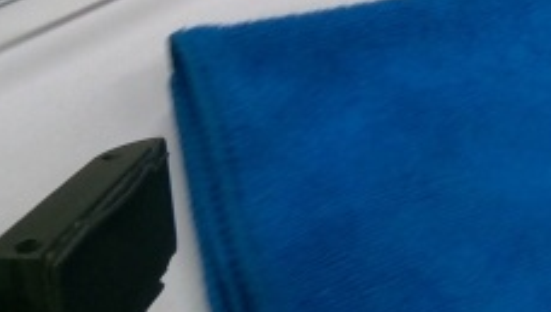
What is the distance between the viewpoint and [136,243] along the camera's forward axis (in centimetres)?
8.6

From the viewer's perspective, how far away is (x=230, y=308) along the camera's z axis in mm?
141

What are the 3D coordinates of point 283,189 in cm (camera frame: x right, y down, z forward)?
(0.3, 1.0, 15.2)

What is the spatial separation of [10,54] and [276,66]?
96 millimetres

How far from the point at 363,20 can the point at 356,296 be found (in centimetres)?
9.0

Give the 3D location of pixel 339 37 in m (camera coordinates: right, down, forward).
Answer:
(0.021, -0.039, 0.170)

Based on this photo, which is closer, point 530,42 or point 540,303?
point 540,303

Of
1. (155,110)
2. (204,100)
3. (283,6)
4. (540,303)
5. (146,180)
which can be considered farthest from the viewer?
(283,6)

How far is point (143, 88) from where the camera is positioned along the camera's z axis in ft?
0.60

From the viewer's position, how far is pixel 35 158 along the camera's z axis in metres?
0.17

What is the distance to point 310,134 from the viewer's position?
0.16 m

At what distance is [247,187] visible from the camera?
0.494 ft

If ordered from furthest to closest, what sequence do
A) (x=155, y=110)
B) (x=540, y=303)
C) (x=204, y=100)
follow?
1. (x=155, y=110)
2. (x=204, y=100)
3. (x=540, y=303)

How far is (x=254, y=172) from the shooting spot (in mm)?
152

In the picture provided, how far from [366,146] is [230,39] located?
53 millimetres

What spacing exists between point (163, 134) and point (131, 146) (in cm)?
7.9

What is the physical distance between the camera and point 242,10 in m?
0.20

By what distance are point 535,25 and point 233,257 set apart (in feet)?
0.44

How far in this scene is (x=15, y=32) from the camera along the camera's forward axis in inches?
7.76

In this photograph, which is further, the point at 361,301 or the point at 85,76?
the point at 85,76

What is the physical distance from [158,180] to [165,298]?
2.56 inches

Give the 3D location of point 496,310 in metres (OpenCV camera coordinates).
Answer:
(0.058, 0.041, 0.134)

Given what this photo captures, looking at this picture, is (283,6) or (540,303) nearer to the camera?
(540,303)
